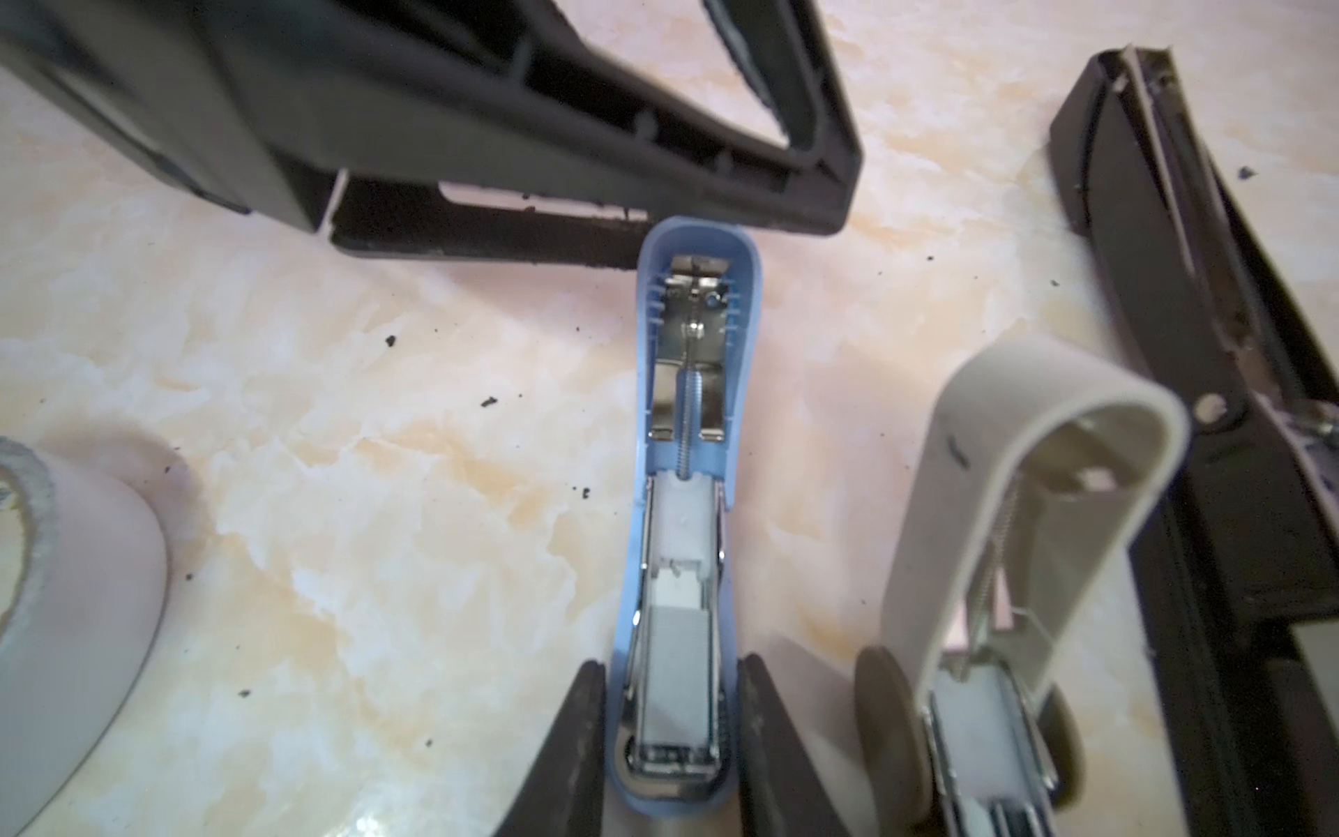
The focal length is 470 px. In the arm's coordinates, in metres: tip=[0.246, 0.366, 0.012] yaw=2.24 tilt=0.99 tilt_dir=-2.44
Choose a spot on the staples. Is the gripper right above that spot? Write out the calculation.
Staples: pixel (677, 667)
Spot straight below the gripper: (662, 688)
Gap right in the picture ≈ 0.003 m
Gap up in the picture ≈ 0.003 m
Picture right, in the arm's axes = (cos(yaw), sin(yaw)) = (cos(2.24), sin(2.24)) = (-0.620, 0.784)
Picture up, in the arm's axes = (-sin(yaw), cos(yaw)) = (-0.784, -0.620)
Move = gap right * picture right + gap up * picture up = 0.003 * (-0.620, 0.784) + 0.003 * (-0.784, -0.620) = (-0.004, 0.000) m
Goal = tip + move = (0.246, 0.366) + (-0.004, 0.000) = (0.242, 0.366) m
Distance to move = sqrt((-0.004)^2 + 0.000^2) = 0.004 m
Lined up (within 0.02 m)? 0.004 < 0.02, so yes
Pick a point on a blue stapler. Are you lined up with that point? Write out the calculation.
Blue stapler: pixel (684, 507)
Spot straight below the gripper: (662, 688)
Gap right in the picture ≈ 0.006 m
Gap up in the picture ≈ 0.032 m
Picture right, in the arm's axes = (cos(yaw), sin(yaw)) = (cos(2.24), sin(2.24)) = (-0.620, 0.784)
Picture up, in the arm's axes = (-sin(yaw), cos(yaw)) = (-0.784, -0.620)
Move = gap right * picture right + gap up * picture up = 0.006 * (-0.620, 0.784) + 0.032 * (-0.784, -0.620) = (-0.029, -0.015) m
Goal = tip + move = (0.246, 0.366) + (-0.029, -0.015) = (0.217, 0.351) m
Distance to move = sqrt((-0.029)^2 + (-0.015)^2) = 0.033 m
Lined up (within 0.02 m)? 0.033 >= 0.02, so no
